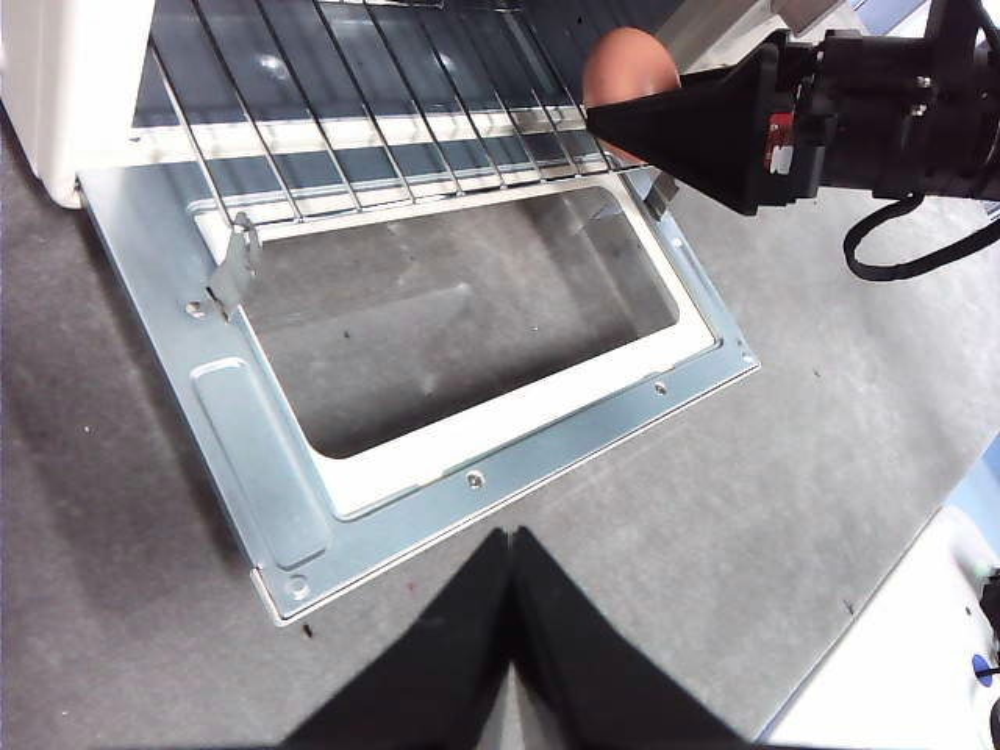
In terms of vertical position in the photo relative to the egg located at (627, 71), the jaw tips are further down.
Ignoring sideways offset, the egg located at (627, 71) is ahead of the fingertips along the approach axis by 9.9 inches.
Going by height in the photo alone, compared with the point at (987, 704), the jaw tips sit higher.
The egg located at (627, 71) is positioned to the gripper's right.
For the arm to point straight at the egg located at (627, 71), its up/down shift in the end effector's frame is 3.5 inches up.
